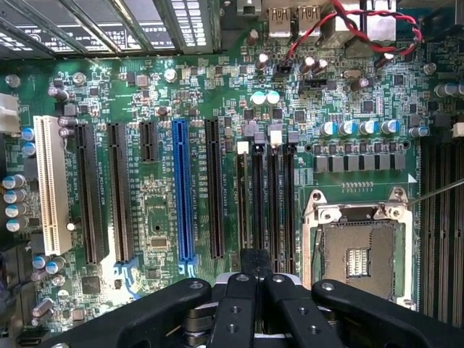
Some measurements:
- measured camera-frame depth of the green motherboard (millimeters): 183
